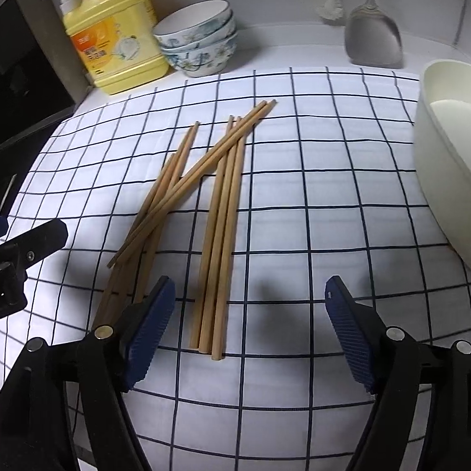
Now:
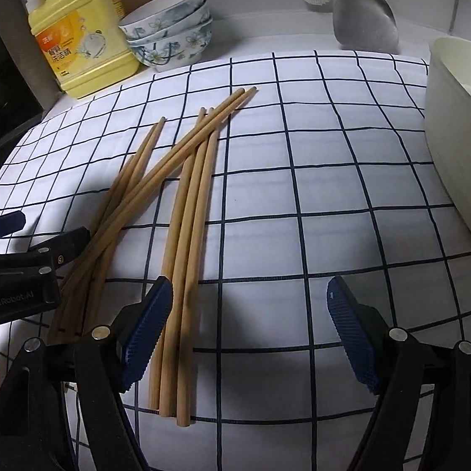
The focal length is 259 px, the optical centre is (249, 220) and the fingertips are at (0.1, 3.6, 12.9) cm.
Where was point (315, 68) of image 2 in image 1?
[326, 84]
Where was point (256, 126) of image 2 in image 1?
[275, 134]
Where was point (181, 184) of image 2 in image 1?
[217, 179]
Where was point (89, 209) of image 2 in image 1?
[137, 196]
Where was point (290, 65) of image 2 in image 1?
[305, 80]
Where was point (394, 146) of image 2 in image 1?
[385, 156]
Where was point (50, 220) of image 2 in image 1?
[98, 204]
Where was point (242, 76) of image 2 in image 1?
[264, 88]
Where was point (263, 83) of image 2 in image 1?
[282, 95]
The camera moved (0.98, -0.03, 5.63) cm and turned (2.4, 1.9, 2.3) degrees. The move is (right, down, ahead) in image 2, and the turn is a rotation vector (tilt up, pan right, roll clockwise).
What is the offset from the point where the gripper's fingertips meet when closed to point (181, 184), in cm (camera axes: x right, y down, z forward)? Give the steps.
Match in image 1: (217, 179)
Lens distortion: small
Without the rotation = (217, 179) rotated by (-2.4, -1.9, -2.3) degrees = (207, 191)
Disparity in x = 207 - 181 = 26 px
Pixels from centre = 207 - 249 = -42 px
Depth = (focal length * move right - pixels from centre * move ahead) / disparity = (259 * 0.98 - (-42) * 5.63) / 26 = (253.82 - (-236.46)) / 26 = 490.28 / 26 = 18.9 cm
Right of the camera ≈ -5.1 cm
Down from the camera ≈ -2.8 cm
Offset = (right, down, depth) - fingertips = (-5.1, -2.8, 18.9) - (0.1, 3.6, 12.9) = (-5.2, -6.4, 6.0) cm
Would closing now pinch that exact spot? no
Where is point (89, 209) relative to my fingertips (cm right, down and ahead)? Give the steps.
Match in image 1: (137, 196)
Lens distortion: too large to triangulate
Estimated depth ≈ 18.4 cm
Right of the camera ≈ -13.3 cm
Down from the camera ≈ -1.0 cm
Offset = (right, down, depth) - fingertips = (-13.3, -1.0, 18.4) - (0.1, 3.6, 12.9) = (-13.4, -4.6, 5.5) cm
Would closing now pinch that exact spot? no
